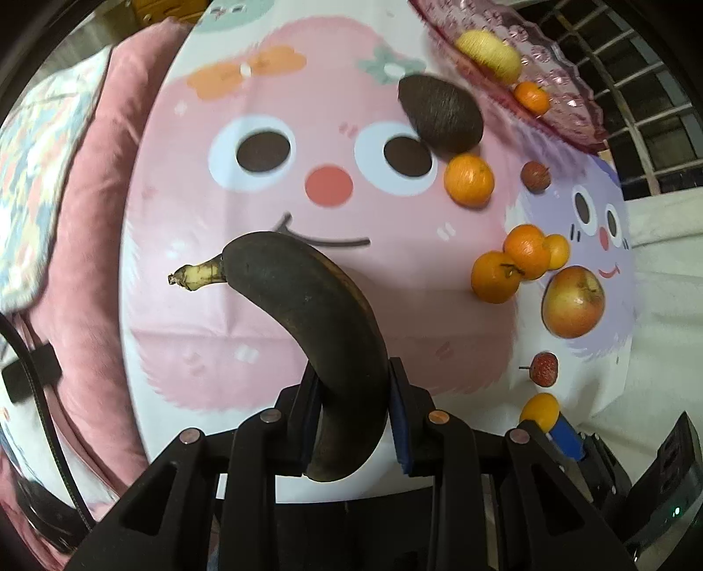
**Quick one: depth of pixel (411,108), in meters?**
0.16

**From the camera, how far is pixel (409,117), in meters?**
0.17

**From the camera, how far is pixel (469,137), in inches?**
6

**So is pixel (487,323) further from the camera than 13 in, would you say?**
no

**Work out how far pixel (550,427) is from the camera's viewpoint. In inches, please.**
6

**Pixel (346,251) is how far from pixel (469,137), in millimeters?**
126

